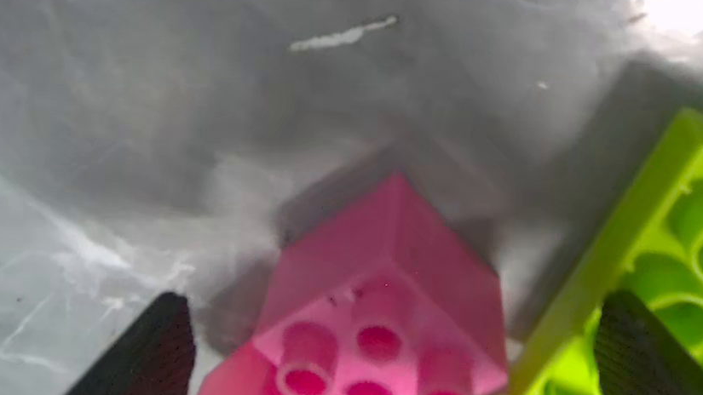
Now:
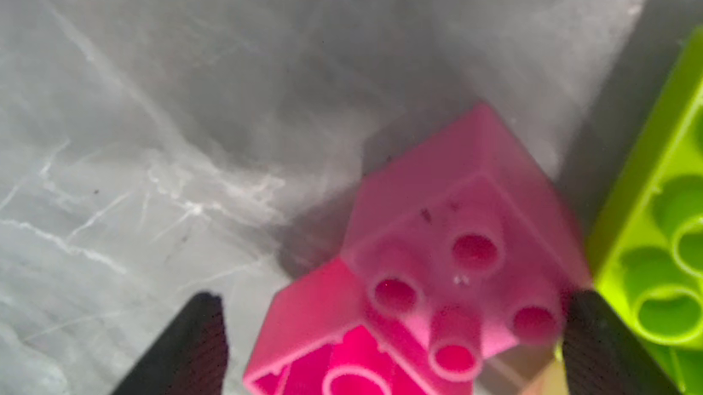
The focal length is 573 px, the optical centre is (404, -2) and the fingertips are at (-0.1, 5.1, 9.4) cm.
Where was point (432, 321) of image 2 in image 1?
out of view
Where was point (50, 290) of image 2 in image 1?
out of view
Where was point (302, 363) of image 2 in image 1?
out of view
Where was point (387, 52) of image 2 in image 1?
[263, 134]
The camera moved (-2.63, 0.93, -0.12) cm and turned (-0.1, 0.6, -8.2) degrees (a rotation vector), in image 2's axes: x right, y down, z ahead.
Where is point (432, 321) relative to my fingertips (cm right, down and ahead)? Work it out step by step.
Same point in image 1: out of view, so can't triangulate
Estimated depth ≈ 9.7 cm
Right of the camera ≈ 0.5 cm
Down from the camera ≈ 5.1 cm
From the fingertips = (right, down, depth) - fingertips = (0.5, 5.1, 9.7) - (-0.1, 5.1, 9.4) = (0.6, 0.0, 0.3) cm
Is that point where the fingertips would close? yes
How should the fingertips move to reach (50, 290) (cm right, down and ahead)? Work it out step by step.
Same point in image 1: out of view, so can't triangulate
Estimated depth ≈ 14.1 cm
Right of the camera ≈ -8.7 cm
Down from the camera ≈ 6.7 cm
From the fingertips = (right, down, depth) - fingertips = (-8.7, 6.7, 14.1) - (-0.1, 5.1, 9.4) = (-8.6, 1.6, 4.7) cm
Is that point where the fingertips would close? no
